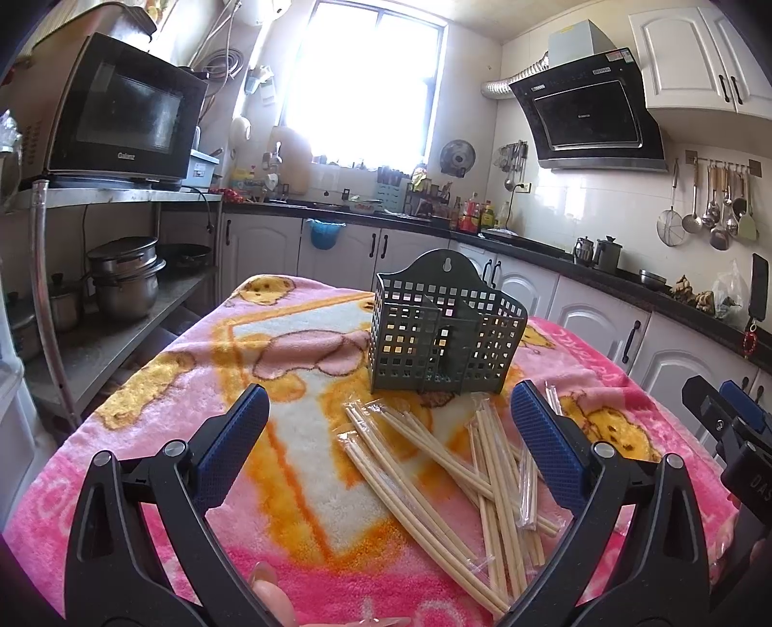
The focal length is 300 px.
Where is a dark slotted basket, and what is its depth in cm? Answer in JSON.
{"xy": [446, 332], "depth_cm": 32.6}
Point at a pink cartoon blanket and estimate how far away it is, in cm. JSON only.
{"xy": [298, 508], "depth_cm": 16.6}
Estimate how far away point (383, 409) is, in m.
0.284
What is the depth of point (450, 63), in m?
1.787
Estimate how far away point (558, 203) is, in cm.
149.8
